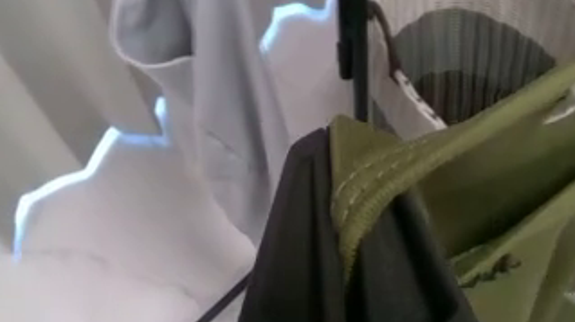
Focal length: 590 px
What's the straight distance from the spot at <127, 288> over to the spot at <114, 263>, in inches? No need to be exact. approx 3 inches
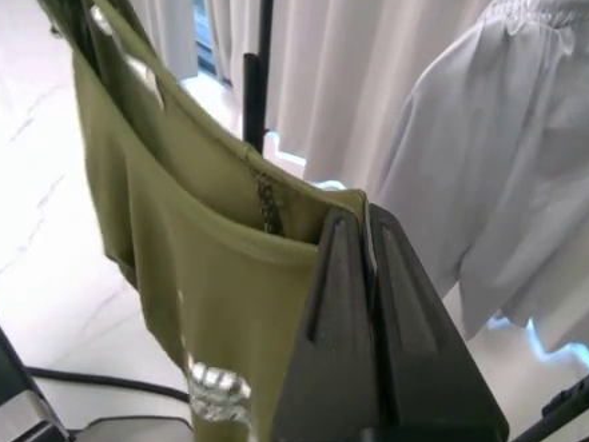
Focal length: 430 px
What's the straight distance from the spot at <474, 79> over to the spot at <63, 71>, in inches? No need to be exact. approx 83 inches
